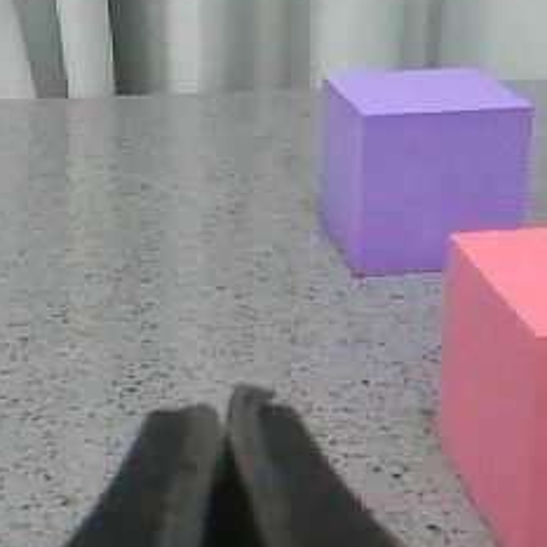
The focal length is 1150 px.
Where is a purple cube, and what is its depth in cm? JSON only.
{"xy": [421, 149], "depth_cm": 39.4}
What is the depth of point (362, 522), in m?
0.092
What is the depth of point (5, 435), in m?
0.310
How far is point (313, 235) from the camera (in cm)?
44.5
